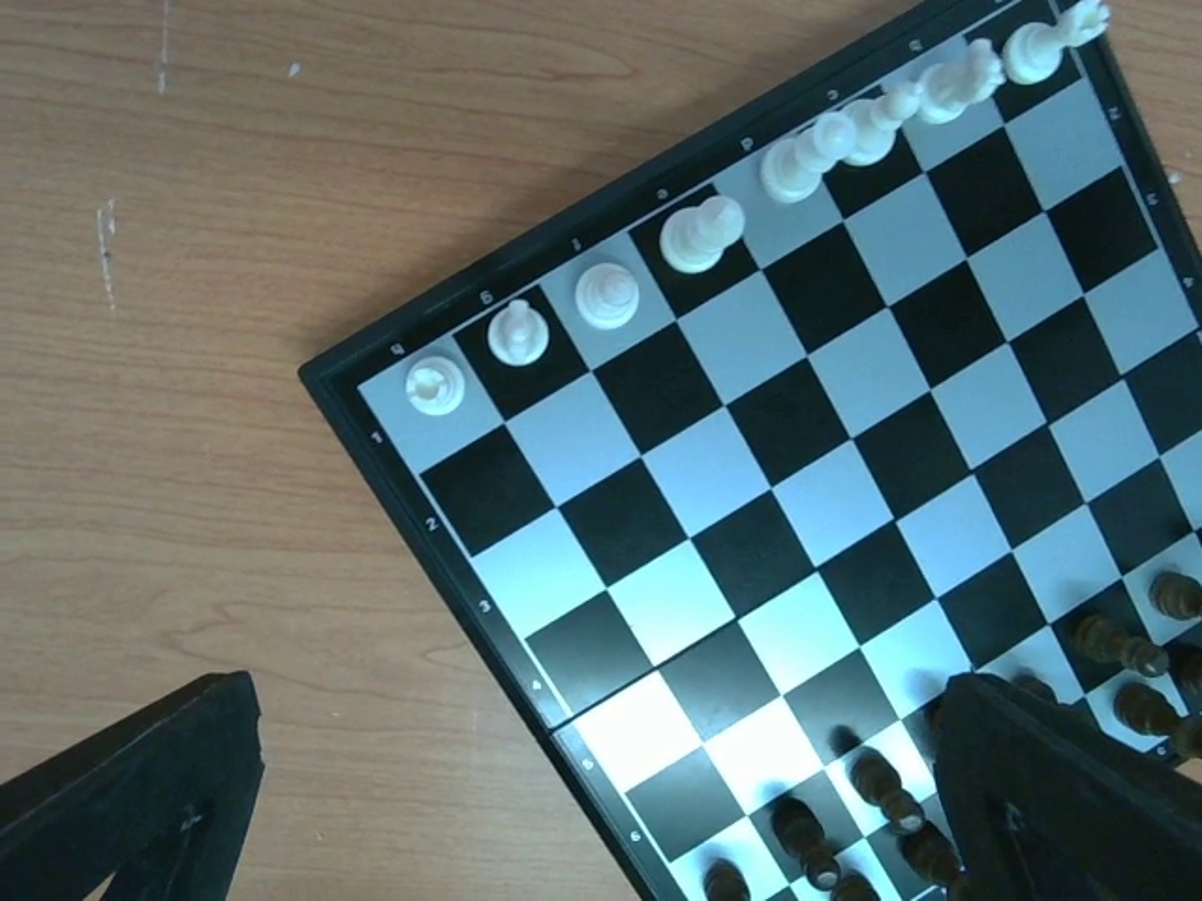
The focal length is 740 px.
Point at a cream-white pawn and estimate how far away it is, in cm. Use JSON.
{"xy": [519, 336], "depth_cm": 21.2}
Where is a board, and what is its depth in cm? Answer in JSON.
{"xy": [878, 449], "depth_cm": 24.3}
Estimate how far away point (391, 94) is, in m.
0.23
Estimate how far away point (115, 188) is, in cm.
22.8
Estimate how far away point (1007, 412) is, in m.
0.25
